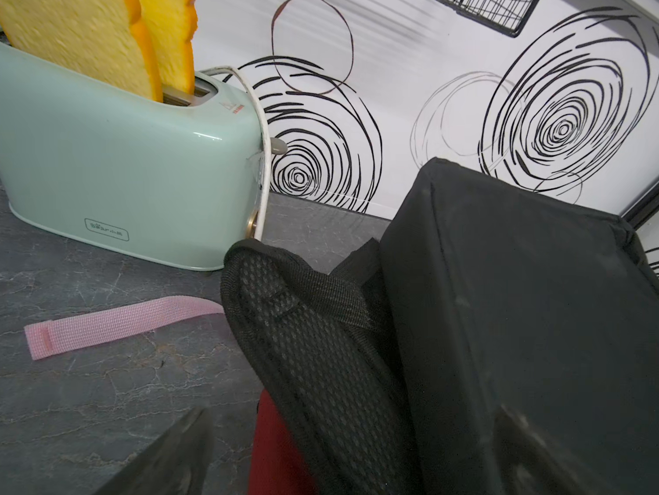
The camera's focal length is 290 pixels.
In the depth comparison of the point at (190,193) and the point at (489,270), the closer one is the point at (489,270).
Weighing the point at (392,152) against the point at (512,218) for camera distance, the nearer is the point at (512,218).
Looking through the camera, the point at (473,97) is about 48.3 cm away.
The point at (78,464) sits 20.8 cm from the camera.
The distance between the lens and the point at (3,313) is 26.2 cm.
The direct distance between the point at (3,313) and the point at (489,270) works out to 38.2 cm.
In the real scene, the point at (78,464) and the point at (512,218) are separated by 35.4 cm, point to point.
